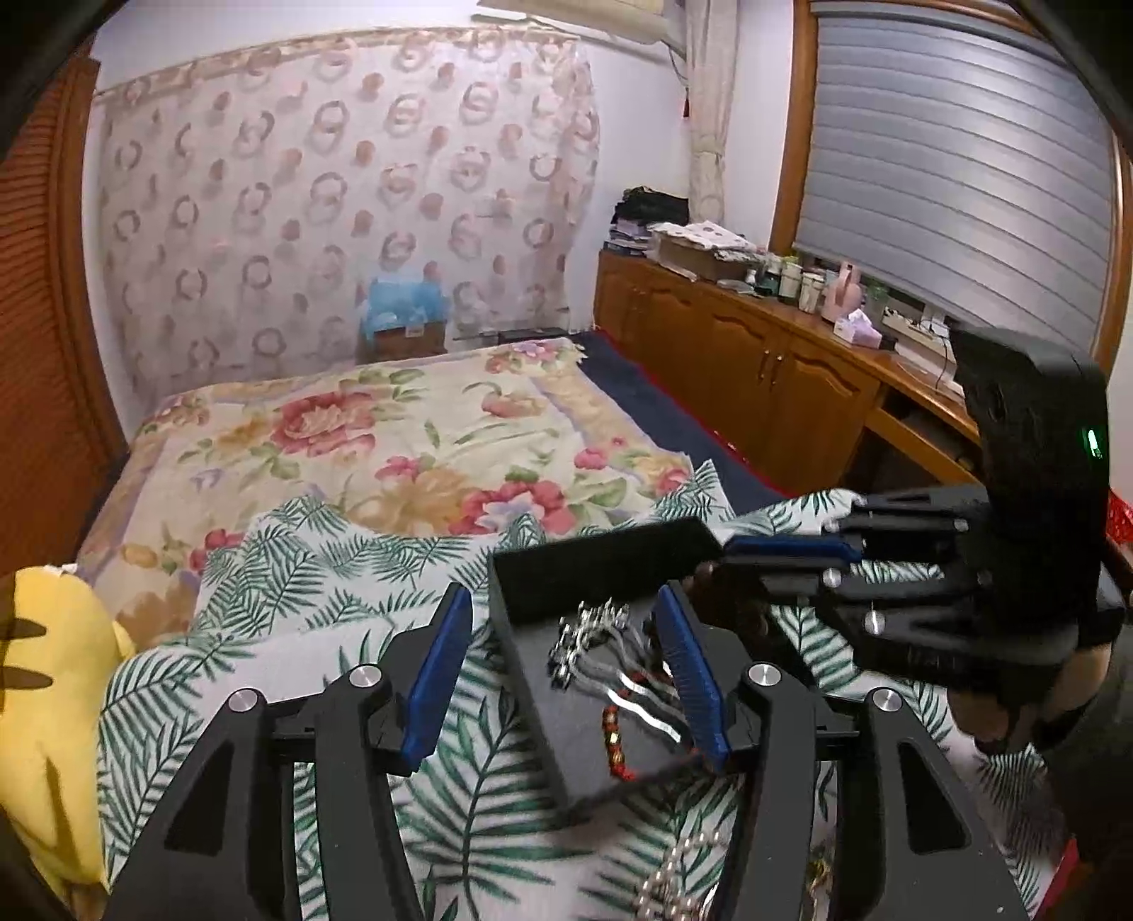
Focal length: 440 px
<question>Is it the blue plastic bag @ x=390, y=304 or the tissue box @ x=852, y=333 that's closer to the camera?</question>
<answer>The tissue box.</answer>
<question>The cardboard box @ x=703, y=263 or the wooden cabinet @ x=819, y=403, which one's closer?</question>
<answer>The wooden cabinet.</answer>
